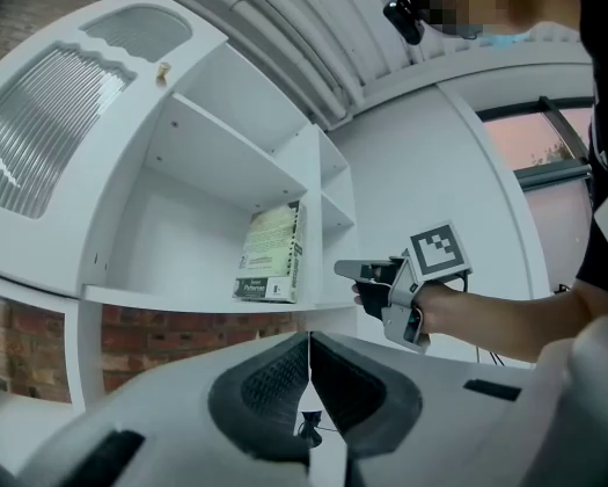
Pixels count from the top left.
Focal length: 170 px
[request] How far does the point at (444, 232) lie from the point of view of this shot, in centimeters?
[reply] 17.7 centimeters
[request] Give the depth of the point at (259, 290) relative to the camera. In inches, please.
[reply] 14.8 inches
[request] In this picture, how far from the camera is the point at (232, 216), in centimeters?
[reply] 54.3 centimeters
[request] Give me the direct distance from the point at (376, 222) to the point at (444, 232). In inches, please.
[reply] 34.7 inches
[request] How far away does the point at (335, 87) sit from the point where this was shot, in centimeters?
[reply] 123.3 centimeters
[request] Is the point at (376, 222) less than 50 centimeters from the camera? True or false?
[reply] False
